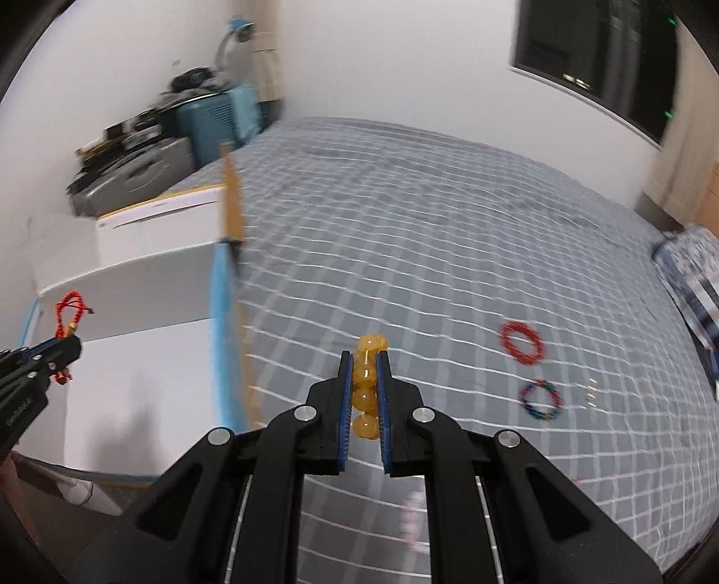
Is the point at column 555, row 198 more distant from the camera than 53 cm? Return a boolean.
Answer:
True
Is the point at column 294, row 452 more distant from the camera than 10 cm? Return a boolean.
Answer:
False
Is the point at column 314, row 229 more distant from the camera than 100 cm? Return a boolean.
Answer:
False
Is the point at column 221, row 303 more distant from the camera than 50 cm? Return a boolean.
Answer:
False
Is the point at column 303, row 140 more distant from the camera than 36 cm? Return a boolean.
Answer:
True
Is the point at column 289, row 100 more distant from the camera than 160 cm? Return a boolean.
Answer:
False
